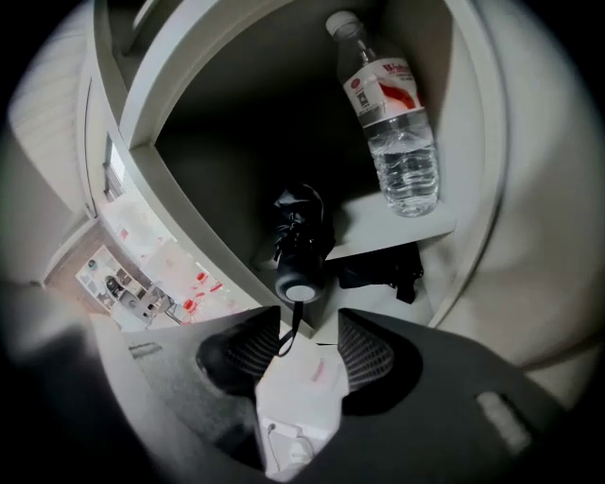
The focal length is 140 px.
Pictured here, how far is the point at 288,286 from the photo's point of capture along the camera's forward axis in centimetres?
11.9

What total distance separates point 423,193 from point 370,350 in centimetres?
14.8

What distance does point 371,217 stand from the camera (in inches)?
6.88

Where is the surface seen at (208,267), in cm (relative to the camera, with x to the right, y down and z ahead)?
(-11.3, 3.3, 15.0)

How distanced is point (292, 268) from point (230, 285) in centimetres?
10.3

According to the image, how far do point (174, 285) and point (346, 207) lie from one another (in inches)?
49.57

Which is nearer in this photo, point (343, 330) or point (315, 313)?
point (343, 330)

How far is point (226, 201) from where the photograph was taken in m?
0.20

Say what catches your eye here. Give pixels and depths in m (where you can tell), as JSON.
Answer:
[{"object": "shelf", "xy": [397, 222], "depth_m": 0.148}, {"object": "strap", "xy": [294, 319]}]

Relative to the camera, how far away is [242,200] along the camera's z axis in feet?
0.75

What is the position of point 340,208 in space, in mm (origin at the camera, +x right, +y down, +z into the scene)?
(61, -51, 225)

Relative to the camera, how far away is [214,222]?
7.17 inches

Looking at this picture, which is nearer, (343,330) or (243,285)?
(343,330)

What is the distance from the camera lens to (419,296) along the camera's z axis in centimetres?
24.0

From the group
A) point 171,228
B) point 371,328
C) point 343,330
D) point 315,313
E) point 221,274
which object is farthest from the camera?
point 315,313

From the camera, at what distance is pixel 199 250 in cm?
13.3

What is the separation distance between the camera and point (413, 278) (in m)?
0.26

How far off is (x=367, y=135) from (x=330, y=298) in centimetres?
32.3
